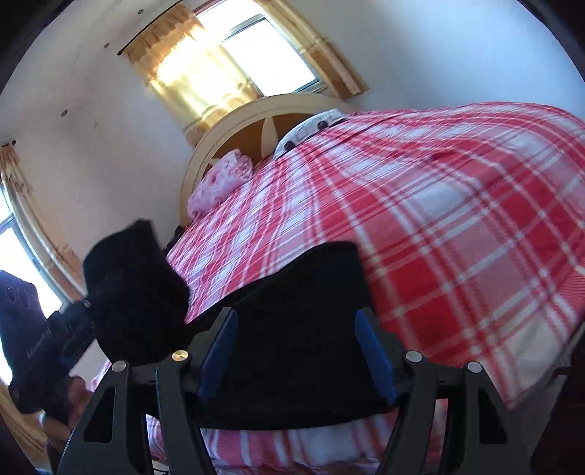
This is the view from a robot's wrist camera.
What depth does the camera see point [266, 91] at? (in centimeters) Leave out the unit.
160.8
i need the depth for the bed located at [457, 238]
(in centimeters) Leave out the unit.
15.2
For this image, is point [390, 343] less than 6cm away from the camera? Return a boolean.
False
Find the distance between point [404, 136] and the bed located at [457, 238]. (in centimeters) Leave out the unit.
43.7
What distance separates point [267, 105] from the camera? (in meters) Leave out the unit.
1.571
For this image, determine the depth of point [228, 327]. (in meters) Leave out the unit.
0.098
